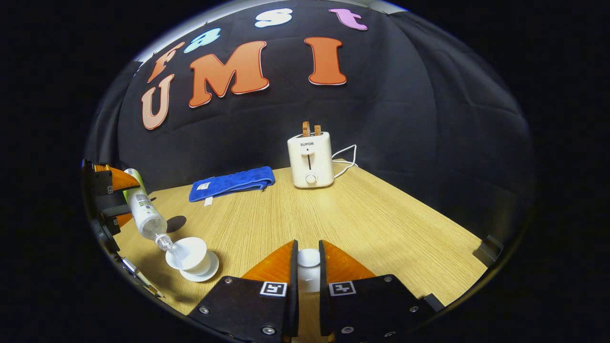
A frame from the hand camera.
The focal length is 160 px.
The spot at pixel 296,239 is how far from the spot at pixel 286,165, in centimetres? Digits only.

47.4

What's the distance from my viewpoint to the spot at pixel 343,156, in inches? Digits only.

27.9

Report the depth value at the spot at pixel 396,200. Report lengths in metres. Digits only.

0.313

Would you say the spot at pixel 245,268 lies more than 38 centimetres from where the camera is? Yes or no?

No.

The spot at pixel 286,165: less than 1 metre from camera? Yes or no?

Yes.

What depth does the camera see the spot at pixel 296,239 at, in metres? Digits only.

0.248

